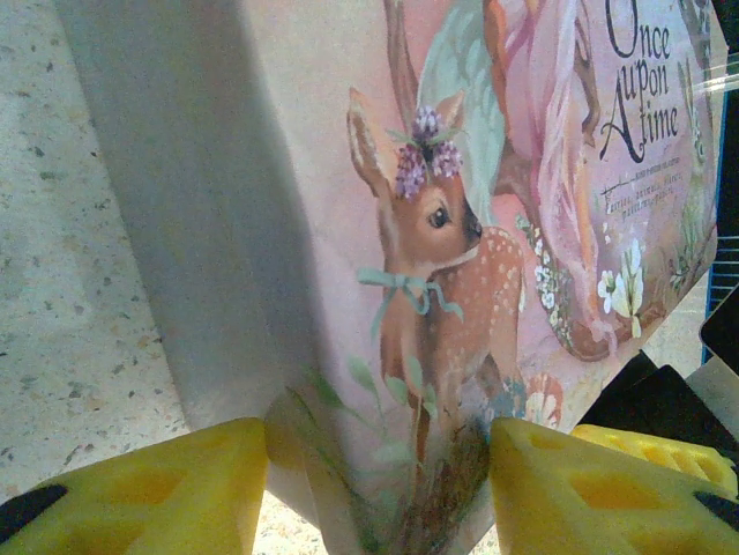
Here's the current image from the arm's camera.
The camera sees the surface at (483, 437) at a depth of 9 centimeters.
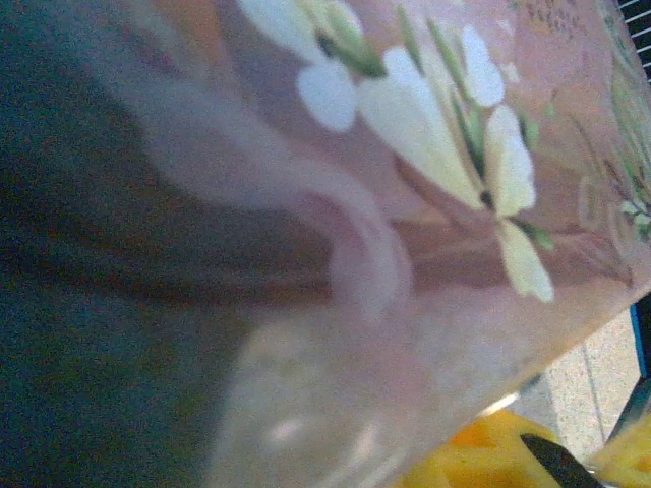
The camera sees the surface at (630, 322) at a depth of 45 centimeters.
